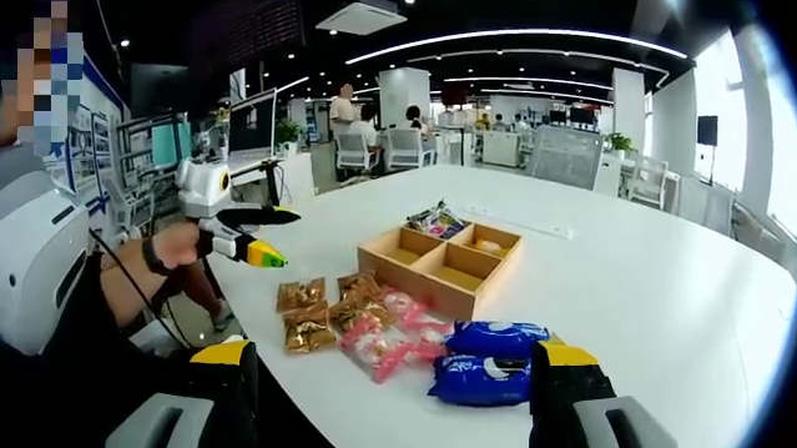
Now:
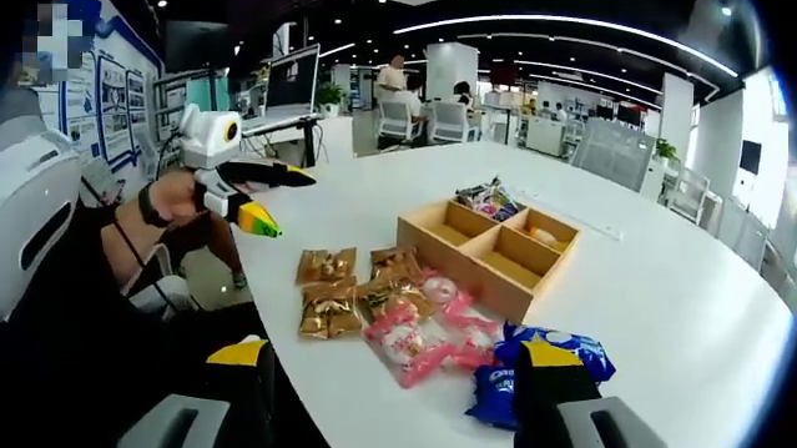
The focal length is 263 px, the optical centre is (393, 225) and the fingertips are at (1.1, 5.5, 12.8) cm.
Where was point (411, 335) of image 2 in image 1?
[376, 339]
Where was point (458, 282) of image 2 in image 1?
[413, 295]
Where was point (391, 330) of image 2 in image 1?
[359, 338]
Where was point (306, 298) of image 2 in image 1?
[287, 322]
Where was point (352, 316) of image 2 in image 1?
[327, 332]
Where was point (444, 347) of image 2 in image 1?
[404, 346]
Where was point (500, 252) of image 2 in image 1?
[449, 265]
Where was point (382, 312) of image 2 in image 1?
[350, 326]
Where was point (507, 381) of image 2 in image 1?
[456, 363]
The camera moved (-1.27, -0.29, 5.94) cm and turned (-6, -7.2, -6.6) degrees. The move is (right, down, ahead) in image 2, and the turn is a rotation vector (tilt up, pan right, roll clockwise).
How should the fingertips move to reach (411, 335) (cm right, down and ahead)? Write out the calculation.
Same point in image 1: (376, 339)
Lens distortion: small
Corrected for the turn = (376, 339) rotated by (6, 7.2, 6.6) degrees = (398, 307)
Disparity in y = 307 - 335 = -28 px
Pixels from centre = 307 - 225 = 82 px
Depth = (focal length * move down - pixels from centre * move ahead) / disparity = (263 * (-0.29) - 82 * 5.94) / (-28) = (-76.27 - 487.08) / (-28) = -563.35 / (-28) = 20.1 cm
Right of the camera: about 1.4 cm
Down from the camera: about 8.9 cm
Offset = (right, down, depth) - fingertips = (1.4, 8.9, 20.1) - (1.1, 5.5, 12.8) = (0.3, 3.4, 7.3) cm
Between the fingers? no
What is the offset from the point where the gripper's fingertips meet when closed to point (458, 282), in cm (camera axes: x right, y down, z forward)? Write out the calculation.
Same point in image 1: (413, 295)
Lens distortion: too large to triangulate
Depth: about 29.1 cm
Right of the camera: about 7.4 cm
Down from the camera: about 6.5 cm
Offset = (right, down, depth) - fingertips = (7.4, 6.5, 29.1) - (1.1, 5.5, 12.8) = (6.3, 1.0, 16.3) cm
Between the fingers? no
